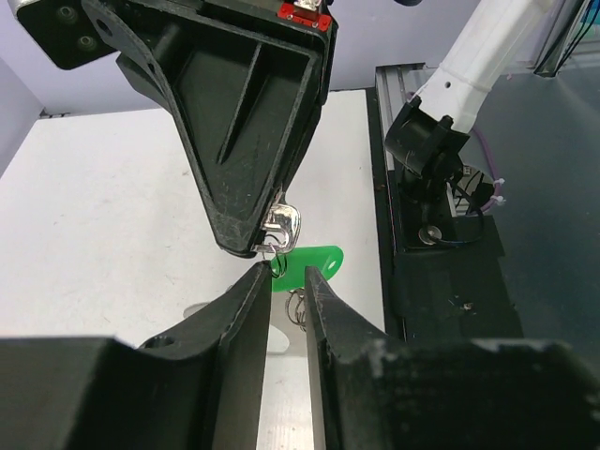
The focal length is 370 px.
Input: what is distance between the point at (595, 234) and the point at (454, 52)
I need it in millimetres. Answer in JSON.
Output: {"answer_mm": 309}
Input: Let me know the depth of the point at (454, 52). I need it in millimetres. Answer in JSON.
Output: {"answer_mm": 392}
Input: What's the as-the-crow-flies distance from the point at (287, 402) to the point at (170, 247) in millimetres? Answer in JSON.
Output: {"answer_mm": 285}
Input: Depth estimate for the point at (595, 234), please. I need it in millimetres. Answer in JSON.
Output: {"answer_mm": 477}
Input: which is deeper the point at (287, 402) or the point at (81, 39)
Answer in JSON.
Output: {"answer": "point at (287, 402)"}
